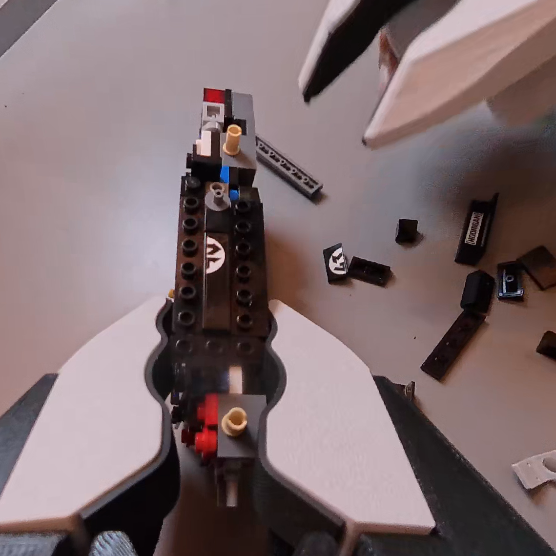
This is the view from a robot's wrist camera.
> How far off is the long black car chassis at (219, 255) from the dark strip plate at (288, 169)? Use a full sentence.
The straight-line distance between the dark strip plate at (288, 169) and the long black car chassis at (219, 255) is 10.7 centimetres.
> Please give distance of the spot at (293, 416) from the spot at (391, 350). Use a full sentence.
Measured in 3D, the distance from the spot at (293, 416) to the spot at (391, 350) is 9.1 centimetres.
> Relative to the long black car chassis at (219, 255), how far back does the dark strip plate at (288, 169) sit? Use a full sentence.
From the viewpoint, the dark strip plate at (288, 169) is farther than the long black car chassis at (219, 255) by approximately 9.5 centimetres.
